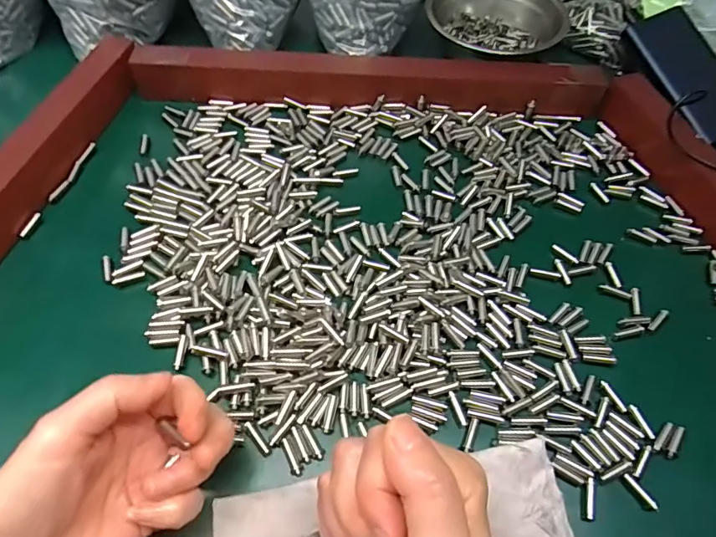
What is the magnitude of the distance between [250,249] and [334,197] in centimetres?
7.7

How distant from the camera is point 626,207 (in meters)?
0.371

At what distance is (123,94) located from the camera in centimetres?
42.1

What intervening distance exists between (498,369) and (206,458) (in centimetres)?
17.5

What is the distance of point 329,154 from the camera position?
396 mm

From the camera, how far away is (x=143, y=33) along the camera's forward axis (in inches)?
17.50

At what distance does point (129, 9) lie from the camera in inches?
16.59

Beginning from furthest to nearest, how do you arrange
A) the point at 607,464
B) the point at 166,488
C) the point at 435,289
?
1. the point at 435,289
2. the point at 607,464
3. the point at 166,488

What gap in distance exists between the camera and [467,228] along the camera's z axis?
355 millimetres

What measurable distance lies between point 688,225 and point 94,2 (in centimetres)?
51.4

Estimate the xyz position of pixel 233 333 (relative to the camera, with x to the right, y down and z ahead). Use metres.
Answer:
(-0.078, 0.041, 0.305)

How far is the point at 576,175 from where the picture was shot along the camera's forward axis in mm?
388

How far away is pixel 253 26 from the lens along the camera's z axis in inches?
16.84

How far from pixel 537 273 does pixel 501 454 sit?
5.22 inches

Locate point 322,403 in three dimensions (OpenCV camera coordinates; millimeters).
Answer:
(-21, 80, 285)

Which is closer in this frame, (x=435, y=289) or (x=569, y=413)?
(x=569, y=413)

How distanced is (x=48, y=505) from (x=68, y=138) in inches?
11.25

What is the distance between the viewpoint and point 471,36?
453 millimetres

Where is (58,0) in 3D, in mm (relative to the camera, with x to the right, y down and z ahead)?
(-259, -232, 418)

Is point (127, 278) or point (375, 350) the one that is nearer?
point (375, 350)

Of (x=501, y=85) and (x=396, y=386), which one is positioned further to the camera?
(x=501, y=85)

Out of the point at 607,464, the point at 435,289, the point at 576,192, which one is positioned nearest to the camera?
the point at 607,464
